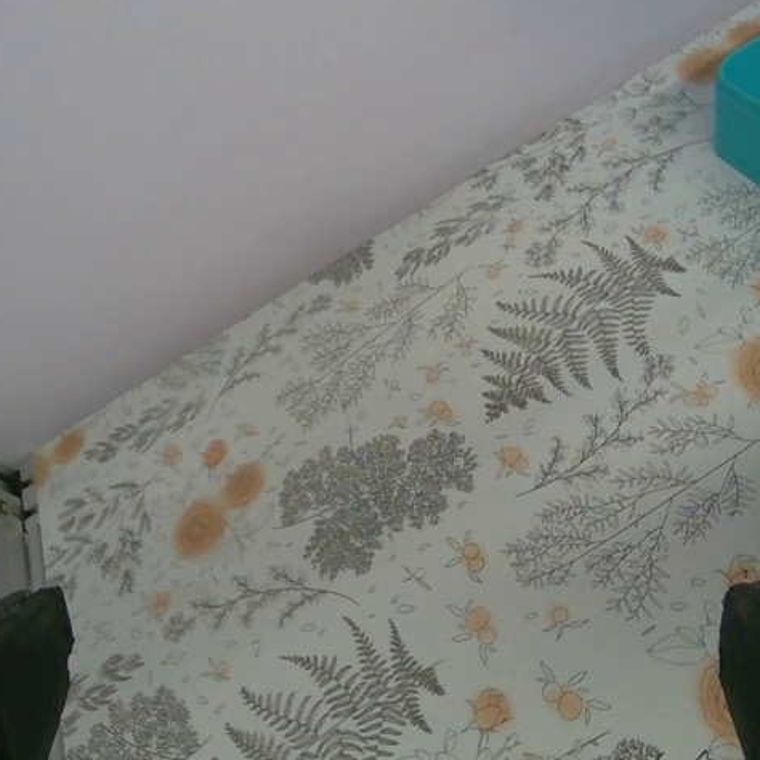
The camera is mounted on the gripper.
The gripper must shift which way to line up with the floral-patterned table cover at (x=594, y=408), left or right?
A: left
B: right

B

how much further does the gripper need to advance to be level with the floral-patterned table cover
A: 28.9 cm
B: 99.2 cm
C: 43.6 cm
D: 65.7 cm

A

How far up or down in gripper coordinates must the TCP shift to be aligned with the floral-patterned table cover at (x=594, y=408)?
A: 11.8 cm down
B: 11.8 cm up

A

